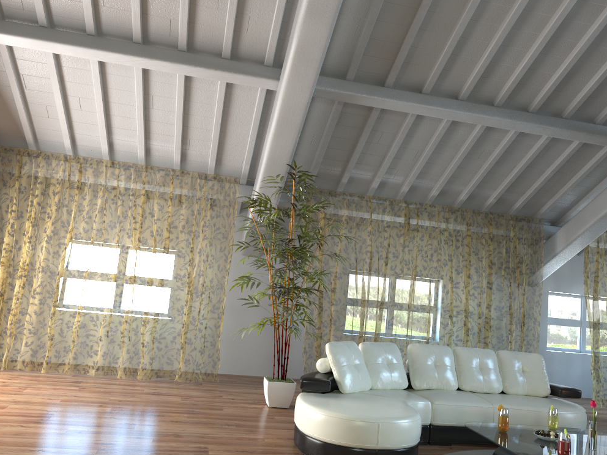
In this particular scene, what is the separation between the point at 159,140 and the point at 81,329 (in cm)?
881

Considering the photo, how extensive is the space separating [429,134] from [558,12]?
1887mm

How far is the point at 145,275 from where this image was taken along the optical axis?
13.8 m

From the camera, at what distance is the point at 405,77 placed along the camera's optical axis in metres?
5.72

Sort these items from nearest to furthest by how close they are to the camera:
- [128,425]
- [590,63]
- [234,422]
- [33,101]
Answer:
[128,425]
[234,422]
[590,63]
[33,101]

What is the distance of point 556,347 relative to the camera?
8.66m

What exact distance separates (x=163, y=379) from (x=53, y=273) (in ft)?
29.4

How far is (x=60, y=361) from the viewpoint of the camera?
1361 centimetres

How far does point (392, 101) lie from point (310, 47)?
131 cm

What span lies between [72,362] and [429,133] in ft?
36.0

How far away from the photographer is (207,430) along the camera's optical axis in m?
4.39

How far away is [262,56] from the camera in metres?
5.49

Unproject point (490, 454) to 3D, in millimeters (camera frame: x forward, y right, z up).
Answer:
(4389, 1516, -1843)

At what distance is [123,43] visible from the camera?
17.1 feet

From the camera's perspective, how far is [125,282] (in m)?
13.6

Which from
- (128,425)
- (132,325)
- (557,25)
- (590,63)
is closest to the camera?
(128,425)

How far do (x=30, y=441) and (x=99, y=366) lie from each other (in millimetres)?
10233

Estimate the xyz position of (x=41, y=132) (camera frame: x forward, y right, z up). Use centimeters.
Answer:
(641, -309, 112)

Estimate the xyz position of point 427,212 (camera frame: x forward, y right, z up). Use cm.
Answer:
(1253, 287, 35)

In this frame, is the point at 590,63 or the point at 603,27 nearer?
the point at 603,27

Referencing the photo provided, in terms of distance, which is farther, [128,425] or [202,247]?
[202,247]

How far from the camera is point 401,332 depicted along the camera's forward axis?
12.0 m

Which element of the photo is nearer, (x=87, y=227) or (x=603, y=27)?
(x=603, y=27)
